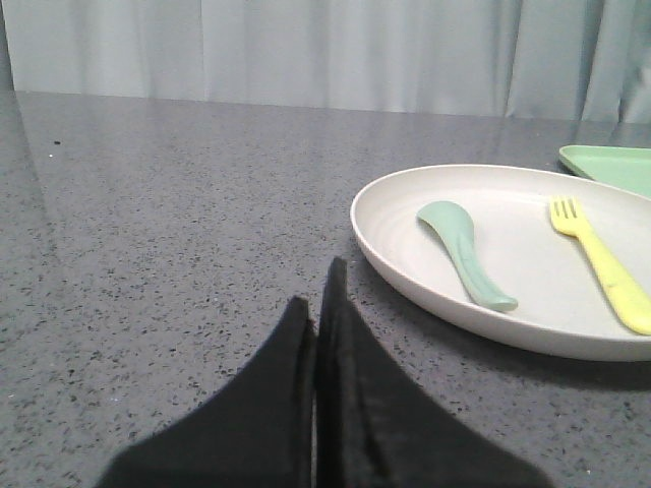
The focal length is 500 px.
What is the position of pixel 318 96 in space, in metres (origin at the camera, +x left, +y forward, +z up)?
(0.011, 0.742, 0.187)

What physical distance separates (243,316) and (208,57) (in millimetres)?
554

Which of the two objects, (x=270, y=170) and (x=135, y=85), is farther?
(x=135, y=85)

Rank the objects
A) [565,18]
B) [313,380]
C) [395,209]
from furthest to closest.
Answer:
[565,18] > [395,209] > [313,380]

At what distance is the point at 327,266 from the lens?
312 mm

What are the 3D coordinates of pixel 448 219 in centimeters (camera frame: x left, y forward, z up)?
(-8.3, 34.0, 0.2)

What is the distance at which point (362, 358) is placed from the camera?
9.0 cm

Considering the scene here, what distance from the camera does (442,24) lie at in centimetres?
69.0

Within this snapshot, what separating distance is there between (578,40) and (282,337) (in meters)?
0.734

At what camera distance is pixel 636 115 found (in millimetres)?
732

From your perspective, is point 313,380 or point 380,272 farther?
point 380,272

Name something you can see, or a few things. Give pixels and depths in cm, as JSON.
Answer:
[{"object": "grey-green spoon", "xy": [463, 249], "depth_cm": 31.1}]

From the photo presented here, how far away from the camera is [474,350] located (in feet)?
0.792

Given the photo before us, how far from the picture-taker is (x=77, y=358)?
22.7 centimetres

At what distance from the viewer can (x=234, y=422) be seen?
6.7 cm

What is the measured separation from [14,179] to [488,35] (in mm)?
599

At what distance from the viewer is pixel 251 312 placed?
263 millimetres

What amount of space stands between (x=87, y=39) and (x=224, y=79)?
0.198 metres
